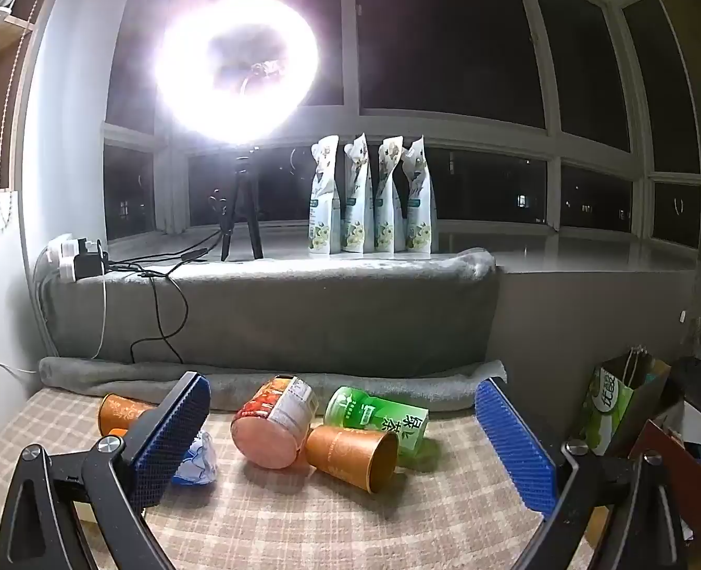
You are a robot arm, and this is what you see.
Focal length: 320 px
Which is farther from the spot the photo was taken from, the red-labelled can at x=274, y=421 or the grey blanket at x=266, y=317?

grey blanket

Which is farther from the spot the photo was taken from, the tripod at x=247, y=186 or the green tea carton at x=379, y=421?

tripod

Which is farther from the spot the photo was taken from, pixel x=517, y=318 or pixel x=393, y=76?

pixel x=393, y=76

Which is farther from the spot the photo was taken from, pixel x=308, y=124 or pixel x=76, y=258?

pixel x=308, y=124

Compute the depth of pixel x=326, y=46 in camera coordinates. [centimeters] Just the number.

99.3

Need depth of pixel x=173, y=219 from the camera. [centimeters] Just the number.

110.0

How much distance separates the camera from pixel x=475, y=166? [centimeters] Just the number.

116.9

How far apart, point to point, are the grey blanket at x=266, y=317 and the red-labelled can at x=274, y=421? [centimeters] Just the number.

17.3

